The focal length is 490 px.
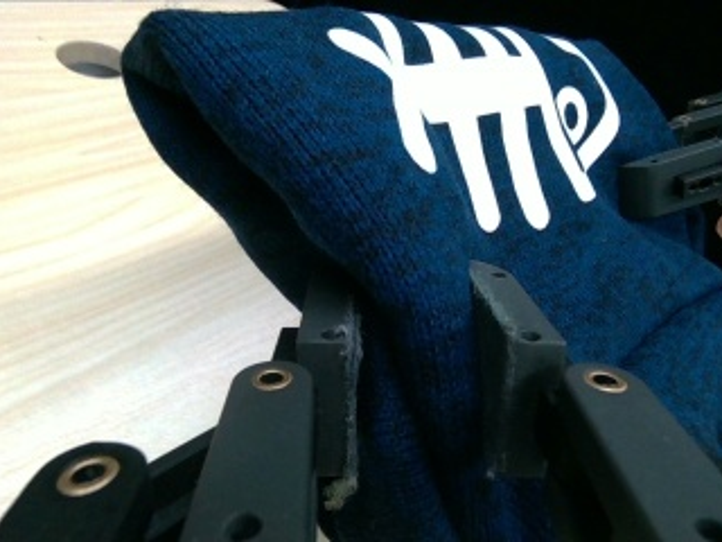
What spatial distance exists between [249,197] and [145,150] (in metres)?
0.256

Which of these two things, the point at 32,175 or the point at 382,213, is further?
the point at 32,175

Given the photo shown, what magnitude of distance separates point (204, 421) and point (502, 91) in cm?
18.2

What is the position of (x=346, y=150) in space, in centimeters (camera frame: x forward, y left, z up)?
(8.1, 0.2, 2.0)

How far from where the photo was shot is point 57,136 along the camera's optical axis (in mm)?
300

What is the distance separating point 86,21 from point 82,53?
0.047 m

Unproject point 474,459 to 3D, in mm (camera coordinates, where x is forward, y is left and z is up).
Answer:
(89, -21, -34)

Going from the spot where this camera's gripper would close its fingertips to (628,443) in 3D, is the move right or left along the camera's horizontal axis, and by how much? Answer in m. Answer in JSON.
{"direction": "right", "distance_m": 0.020}

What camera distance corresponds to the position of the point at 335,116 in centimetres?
8.1

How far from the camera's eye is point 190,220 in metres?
0.294

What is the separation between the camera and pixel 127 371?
0.731ft

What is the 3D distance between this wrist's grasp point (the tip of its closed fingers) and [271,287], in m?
0.181

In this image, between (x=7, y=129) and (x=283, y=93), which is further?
(x=7, y=129)

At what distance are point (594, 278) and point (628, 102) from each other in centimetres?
9.4

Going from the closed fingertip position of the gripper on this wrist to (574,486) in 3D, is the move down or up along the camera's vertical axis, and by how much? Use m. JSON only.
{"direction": "down", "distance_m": 0.022}

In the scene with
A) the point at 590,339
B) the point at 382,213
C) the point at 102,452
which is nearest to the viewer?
the point at 102,452

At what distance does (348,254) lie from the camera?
3.29 inches

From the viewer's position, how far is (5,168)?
27.1 centimetres

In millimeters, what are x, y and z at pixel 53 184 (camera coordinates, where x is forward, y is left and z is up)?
(275, 173, 49)

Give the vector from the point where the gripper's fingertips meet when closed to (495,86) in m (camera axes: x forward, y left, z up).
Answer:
(0.026, -0.028, 0.060)

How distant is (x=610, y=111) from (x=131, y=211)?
25.0cm

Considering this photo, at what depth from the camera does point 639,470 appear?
0.173ft

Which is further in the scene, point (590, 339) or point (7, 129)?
point (7, 129)

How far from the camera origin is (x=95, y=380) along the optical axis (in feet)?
0.707

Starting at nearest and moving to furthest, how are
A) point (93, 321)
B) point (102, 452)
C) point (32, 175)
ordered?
point (102, 452) < point (93, 321) < point (32, 175)

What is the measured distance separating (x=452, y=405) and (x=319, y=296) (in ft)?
0.101

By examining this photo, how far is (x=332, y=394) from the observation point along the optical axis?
7.7 cm
